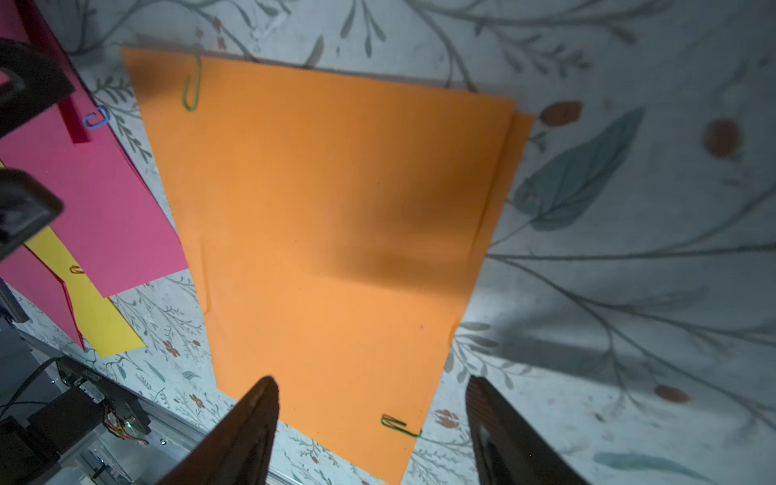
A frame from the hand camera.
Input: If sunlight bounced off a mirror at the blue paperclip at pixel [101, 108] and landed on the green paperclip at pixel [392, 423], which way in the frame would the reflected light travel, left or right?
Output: right
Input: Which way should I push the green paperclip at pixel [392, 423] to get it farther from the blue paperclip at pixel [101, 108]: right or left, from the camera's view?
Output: right
